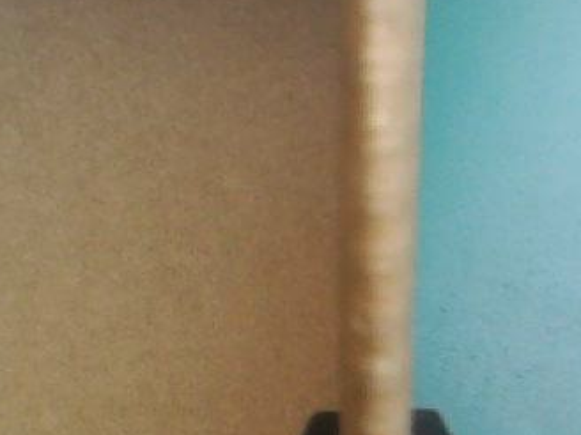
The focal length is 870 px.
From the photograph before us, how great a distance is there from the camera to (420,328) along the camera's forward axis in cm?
43.0

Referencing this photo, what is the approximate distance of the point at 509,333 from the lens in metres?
0.42

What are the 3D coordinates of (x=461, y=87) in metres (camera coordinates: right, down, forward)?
(0.095, -0.072, 0.482)

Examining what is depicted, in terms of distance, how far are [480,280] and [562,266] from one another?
0.04 metres

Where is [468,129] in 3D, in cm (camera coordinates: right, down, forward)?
(9.6, -4.8, 47.0)

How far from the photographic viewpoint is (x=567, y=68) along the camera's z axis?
472 mm

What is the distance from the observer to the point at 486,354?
417 mm

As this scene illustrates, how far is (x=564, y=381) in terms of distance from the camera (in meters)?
0.40

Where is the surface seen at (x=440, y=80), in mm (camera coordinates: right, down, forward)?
(84, -77, 487)

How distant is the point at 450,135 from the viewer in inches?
18.54

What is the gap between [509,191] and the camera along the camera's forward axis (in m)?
0.45

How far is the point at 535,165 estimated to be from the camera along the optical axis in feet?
1.48

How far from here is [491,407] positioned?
407mm
